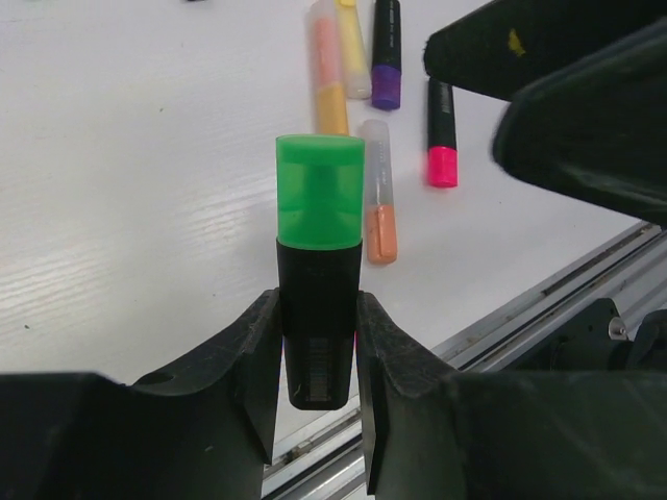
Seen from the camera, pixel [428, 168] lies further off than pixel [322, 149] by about 24.6 centimetres.
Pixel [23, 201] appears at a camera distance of 23.7 centimetres.
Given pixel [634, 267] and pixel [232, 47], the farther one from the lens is pixel [634, 267].
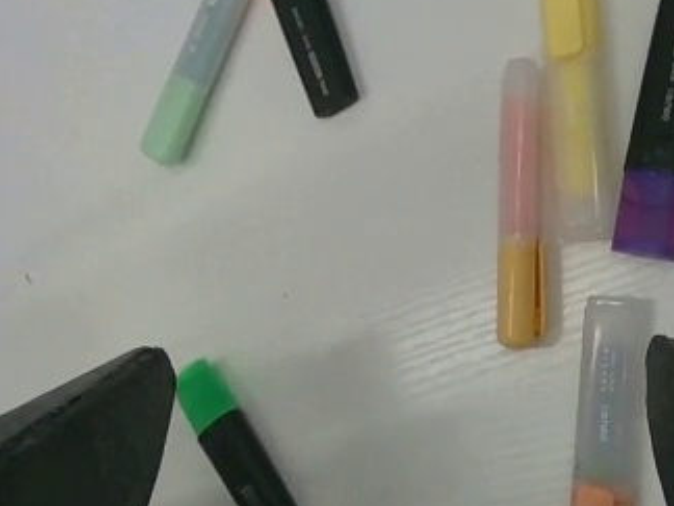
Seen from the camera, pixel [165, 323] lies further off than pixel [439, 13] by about 7.9 centimetres.
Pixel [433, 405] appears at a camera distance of 35.9 centimetres.
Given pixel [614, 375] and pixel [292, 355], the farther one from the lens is pixel [292, 355].
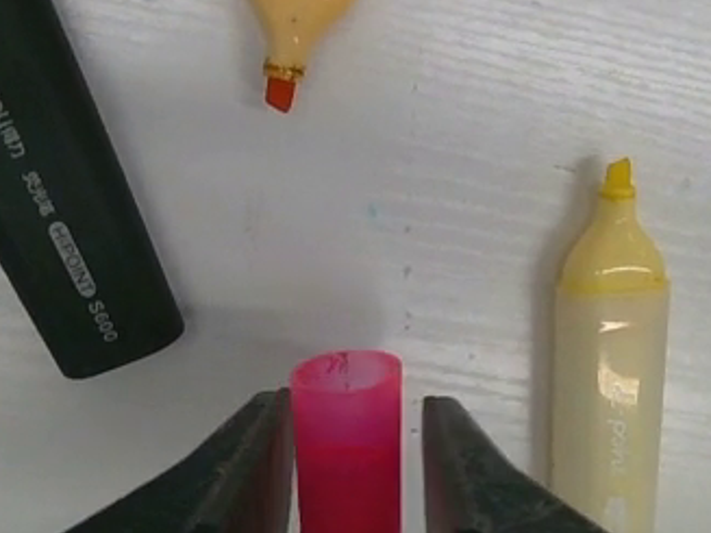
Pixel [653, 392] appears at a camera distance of 17.3 centimetres.
